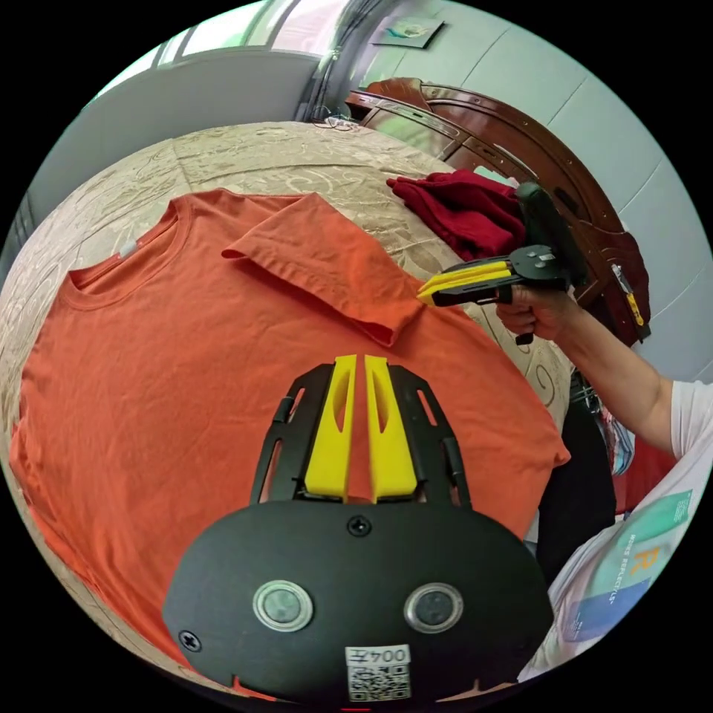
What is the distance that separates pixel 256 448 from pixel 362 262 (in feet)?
0.902

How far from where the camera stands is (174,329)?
0.537 ft

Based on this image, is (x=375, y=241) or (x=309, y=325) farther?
(x=375, y=241)

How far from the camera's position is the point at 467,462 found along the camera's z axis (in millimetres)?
222

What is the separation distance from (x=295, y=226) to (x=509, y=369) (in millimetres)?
435

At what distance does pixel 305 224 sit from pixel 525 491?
0.552 metres

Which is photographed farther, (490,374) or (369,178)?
(369,178)

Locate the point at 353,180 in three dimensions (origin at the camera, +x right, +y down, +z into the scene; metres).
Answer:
(-0.021, -0.490, 0.433)

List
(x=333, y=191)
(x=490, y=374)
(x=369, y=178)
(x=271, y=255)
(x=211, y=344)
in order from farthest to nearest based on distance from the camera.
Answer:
(x=369, y=178), (x=333, y=191), (x=490, y=374), (x=271, y=255), (x=211, y=344)

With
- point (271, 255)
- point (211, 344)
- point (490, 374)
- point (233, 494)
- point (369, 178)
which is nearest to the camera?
point (233, 494)

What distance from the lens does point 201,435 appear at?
144 millimetres

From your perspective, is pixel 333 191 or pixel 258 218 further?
pixel 333 191

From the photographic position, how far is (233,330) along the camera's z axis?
190 mm

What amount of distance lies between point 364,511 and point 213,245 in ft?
1.071

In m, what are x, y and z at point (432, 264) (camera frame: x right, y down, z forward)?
(0.150, -0.203, 0.392)

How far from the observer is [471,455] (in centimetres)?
22.9

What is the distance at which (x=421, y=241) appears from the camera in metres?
0.416

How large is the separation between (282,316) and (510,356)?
0.414 m

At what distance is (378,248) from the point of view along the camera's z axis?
304 millimetres

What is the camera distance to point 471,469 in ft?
0.724

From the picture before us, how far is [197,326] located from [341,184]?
18.91 inches

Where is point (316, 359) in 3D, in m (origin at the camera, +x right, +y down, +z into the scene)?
(-0.047, -0.003, 0.219)

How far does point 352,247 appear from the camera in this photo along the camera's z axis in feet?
0.966
